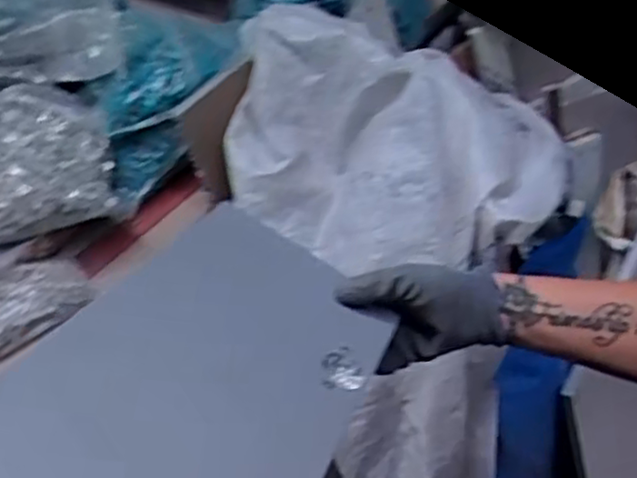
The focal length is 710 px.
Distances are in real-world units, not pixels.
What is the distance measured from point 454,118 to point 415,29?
36.8cm

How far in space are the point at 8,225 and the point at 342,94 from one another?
0.47 m

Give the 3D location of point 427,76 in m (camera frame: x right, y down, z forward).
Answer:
(0.127, -0.190, 0.829)

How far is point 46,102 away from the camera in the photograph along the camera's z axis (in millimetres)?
982

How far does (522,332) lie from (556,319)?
32 millimetres

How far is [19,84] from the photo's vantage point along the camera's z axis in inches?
39.03

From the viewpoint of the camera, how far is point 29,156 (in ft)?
3.17

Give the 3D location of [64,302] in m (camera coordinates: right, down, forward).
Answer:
(-0.336, 0.083, 0.938)

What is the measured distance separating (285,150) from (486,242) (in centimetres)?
34.4

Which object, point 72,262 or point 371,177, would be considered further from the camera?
point 72,262

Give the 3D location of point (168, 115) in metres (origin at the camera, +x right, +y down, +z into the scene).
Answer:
(-0.204, -0.168, 0.968)

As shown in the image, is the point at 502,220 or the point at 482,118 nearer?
the point at 502,220

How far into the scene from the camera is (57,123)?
0.99 meters

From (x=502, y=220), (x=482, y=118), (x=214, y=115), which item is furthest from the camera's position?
(x=214, y=115)

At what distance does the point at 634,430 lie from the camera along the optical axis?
992mm

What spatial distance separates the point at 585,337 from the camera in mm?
568

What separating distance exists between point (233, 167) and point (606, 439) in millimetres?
643

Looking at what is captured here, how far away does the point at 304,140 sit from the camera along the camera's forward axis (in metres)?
0.94

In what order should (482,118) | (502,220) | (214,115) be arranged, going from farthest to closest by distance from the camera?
(214,115), (482,118), (502,220)

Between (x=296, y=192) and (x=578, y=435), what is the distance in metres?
0.54

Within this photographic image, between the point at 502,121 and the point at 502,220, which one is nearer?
the point at 502,220

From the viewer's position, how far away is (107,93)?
994 mm

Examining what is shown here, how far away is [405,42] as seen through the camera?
1.10m
